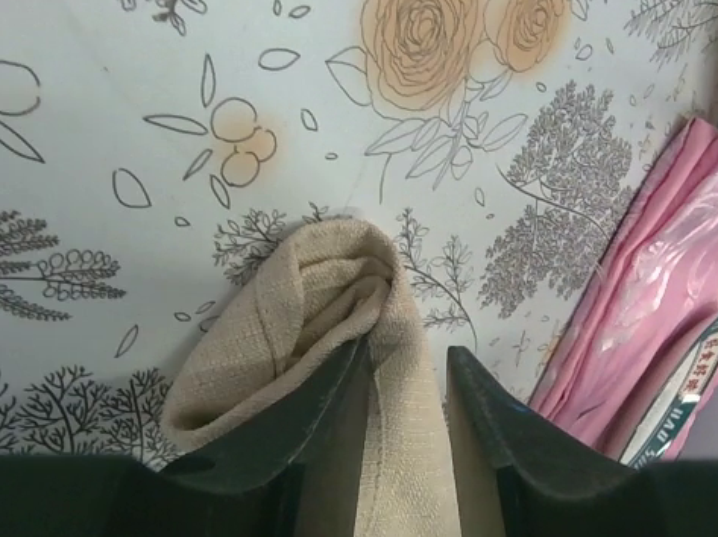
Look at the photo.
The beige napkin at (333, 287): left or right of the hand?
left
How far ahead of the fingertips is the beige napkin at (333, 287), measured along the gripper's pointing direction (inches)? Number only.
0.4
